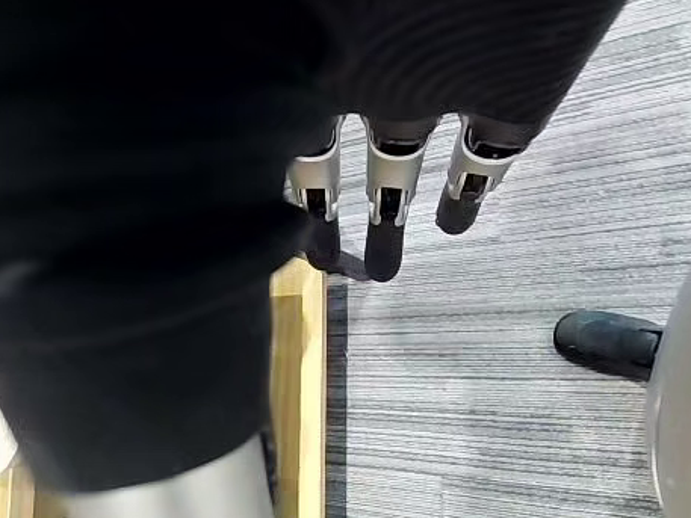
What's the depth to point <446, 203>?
15.8cm
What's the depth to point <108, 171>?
4.3cm
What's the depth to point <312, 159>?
10.5cm
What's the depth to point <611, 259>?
52.6cm
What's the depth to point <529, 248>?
57.0cm
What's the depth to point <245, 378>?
6.1cm
